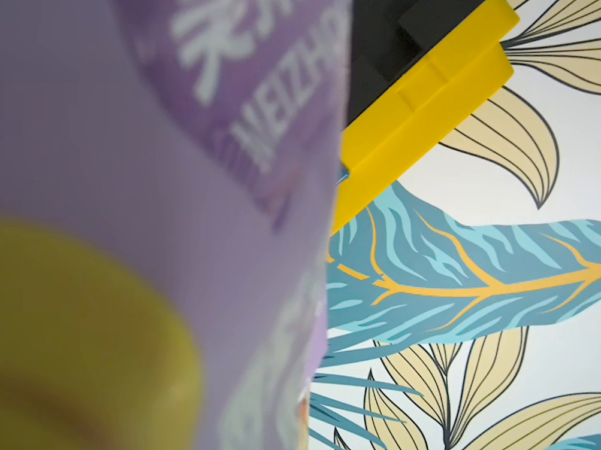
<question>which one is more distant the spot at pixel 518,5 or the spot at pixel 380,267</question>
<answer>The spot at pixel 380,267.</answer>
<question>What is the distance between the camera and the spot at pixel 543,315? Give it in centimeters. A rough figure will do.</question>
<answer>Approx. 59 cm.</answer>
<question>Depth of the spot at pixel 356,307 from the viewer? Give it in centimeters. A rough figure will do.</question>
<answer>Approx. 62 cm.</answer>
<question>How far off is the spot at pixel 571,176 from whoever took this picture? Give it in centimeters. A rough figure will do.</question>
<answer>Approx. 54 cm.</answer>
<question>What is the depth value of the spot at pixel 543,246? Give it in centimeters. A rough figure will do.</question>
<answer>Approx. 56 cm.</answer>
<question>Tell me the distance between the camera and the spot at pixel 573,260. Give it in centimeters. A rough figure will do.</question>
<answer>Approx. 56 cm.</answer>
